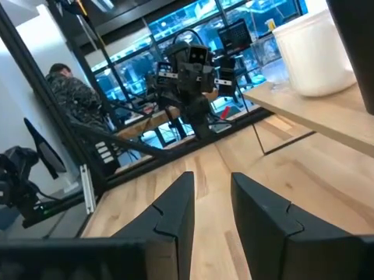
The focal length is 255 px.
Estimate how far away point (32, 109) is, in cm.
359.8
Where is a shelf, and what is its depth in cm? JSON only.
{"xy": [335, 117], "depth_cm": 23.4}
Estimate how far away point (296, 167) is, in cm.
46.3
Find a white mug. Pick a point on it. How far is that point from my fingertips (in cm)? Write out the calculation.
Where the fingertips would meet: pixel (220, 183), depth ~ 10.9 cm
White mug: pixel (313, 50), depth ~ 26.7 cm
Forward = object depth - fingertip depth = 26.7 - 10.9 = 15.8 cm
Right of the fingertips ~ 11.4 cm
Down from the fingertips ~ -11.3 cm
Distance = sqrt(forward**2 + right**2 + down**2) = sqrt(15.8**2 + 11.4**2 + (-11.3)**2) = 22.5 cm
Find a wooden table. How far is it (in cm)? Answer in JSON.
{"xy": [208, 202], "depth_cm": 48.2}
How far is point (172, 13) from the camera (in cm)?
415.3
